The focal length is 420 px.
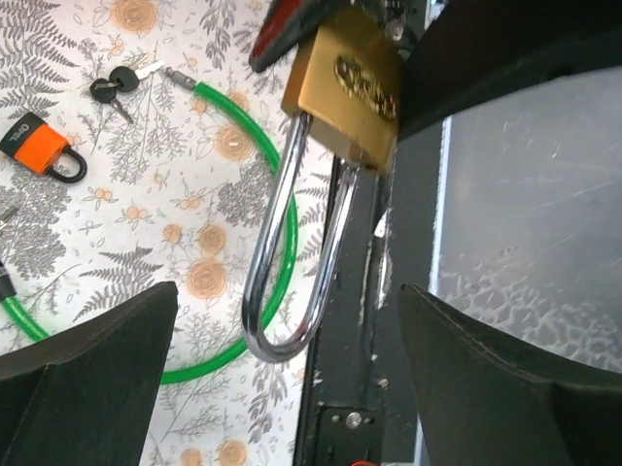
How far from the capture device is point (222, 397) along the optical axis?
0.41 metres

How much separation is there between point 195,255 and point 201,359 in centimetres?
10.3

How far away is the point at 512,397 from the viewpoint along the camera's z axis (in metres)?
0.07

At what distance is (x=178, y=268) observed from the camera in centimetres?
41.1

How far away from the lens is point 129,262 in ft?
1.32

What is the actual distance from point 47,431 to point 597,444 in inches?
3.30

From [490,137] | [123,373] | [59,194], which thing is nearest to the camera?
[123,373]

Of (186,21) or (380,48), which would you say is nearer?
(380,48)

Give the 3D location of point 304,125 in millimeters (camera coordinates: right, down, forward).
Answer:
(-2, -35, 139)

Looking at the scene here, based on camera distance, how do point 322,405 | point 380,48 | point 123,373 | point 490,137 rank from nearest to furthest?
point 123,373, point 380,48, point 322,405, point 490,137

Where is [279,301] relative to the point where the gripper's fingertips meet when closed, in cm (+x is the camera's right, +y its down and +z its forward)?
(-2.4, 4.9, 27.4)

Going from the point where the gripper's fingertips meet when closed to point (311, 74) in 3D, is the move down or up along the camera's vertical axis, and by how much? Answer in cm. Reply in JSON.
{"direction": "up", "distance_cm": 7.2}

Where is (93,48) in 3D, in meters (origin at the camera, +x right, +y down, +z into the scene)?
(-0.223, -0.190, 0.417)

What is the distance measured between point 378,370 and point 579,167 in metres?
0.37

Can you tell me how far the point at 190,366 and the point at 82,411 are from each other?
13.59 inches

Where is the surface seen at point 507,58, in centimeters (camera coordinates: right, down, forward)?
(6.8, -6.1, 14.8)

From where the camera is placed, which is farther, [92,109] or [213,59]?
[213,59]

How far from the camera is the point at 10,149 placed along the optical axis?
367 millimetres

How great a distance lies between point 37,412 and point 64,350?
0.02m

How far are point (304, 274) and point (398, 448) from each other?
209 millimetres

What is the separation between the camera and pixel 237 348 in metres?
0.41

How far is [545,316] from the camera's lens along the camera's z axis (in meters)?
0.50

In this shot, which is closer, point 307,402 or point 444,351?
point 444,351

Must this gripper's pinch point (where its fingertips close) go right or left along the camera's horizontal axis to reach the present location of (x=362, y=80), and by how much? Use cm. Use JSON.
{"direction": "right", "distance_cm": 2.7}

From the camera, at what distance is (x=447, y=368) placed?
4.01 inches

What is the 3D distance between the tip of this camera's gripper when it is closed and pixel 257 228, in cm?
29.2

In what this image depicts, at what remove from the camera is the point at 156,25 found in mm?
436
